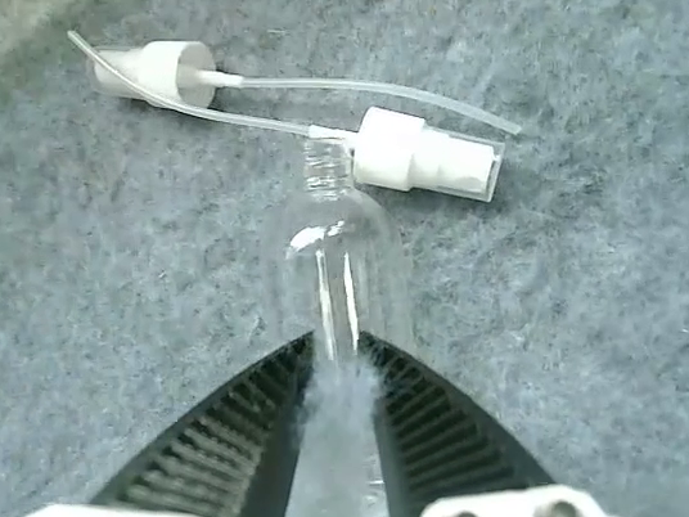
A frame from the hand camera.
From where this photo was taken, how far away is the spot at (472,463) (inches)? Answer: 3.4 inches
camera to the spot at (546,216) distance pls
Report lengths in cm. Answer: 17.3 centimeters
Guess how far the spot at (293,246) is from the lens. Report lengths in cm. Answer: 19.0 centimeters
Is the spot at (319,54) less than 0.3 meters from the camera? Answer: yes
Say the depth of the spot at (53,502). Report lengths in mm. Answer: 224 millimeters
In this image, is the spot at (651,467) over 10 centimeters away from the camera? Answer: yes
